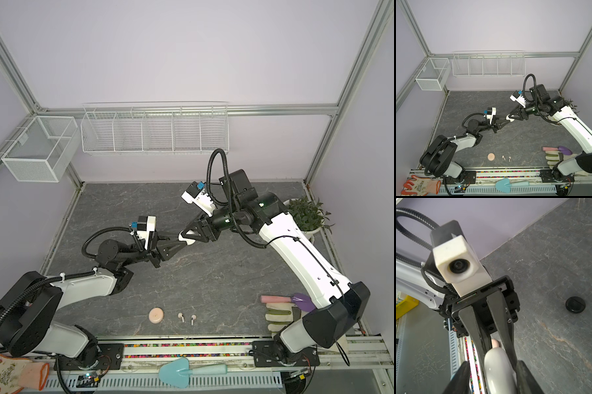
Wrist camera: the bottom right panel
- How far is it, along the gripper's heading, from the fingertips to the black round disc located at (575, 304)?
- Around 24.7 cm forward.
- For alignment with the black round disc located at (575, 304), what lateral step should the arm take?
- 24.5 cm to the right to line up with the black round disc located at (575, 304).
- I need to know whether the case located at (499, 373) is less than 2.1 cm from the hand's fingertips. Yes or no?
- yes
